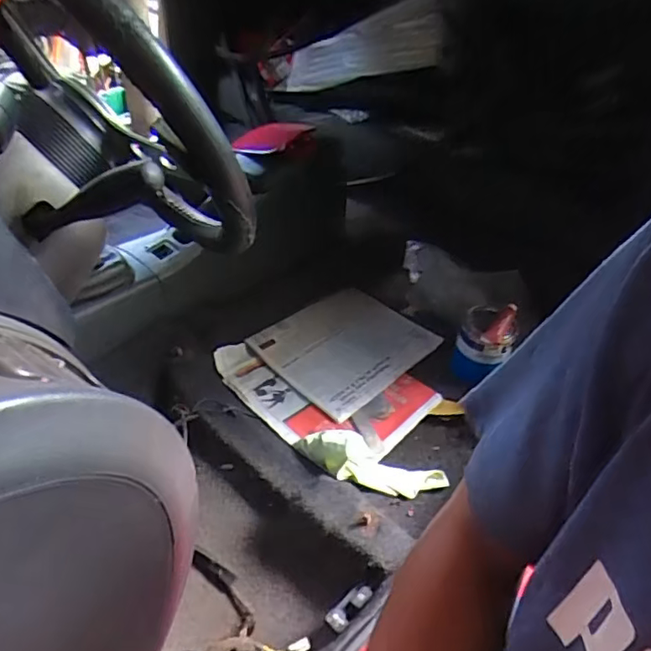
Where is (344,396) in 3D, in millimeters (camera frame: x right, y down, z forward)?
(37, 137, 1076)

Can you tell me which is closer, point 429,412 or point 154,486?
point 154,486

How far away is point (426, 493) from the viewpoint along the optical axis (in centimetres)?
89.7

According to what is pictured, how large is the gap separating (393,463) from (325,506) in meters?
0.190

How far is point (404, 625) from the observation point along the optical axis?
1.005ft

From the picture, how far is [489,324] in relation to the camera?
1076mm

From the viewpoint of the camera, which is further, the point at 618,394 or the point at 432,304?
the point at 432,304

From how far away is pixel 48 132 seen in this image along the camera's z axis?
1.577 feet

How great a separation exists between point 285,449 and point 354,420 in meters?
0.158

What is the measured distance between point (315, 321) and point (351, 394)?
0.229 meters

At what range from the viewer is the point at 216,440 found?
3.140 feet

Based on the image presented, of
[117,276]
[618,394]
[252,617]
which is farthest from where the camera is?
[117,276]

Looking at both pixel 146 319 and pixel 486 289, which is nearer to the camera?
pixel 146 319

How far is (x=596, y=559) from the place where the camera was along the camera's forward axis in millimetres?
247

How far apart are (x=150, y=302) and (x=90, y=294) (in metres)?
0.110

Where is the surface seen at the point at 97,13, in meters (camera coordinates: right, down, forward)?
(-0.149, -0.203, 0.362)

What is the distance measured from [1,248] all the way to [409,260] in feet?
3.957

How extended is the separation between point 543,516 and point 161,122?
0.363 meters

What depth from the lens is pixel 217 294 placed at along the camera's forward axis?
1.146 meters

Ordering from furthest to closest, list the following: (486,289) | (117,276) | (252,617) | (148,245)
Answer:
(486,289) > (148,245) > (117,276) > (252,617)

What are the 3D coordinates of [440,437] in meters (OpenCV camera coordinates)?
(0.208, 0.202, 1.003)

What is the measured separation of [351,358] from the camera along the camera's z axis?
45.43 inches

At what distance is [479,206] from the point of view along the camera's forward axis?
1381mm
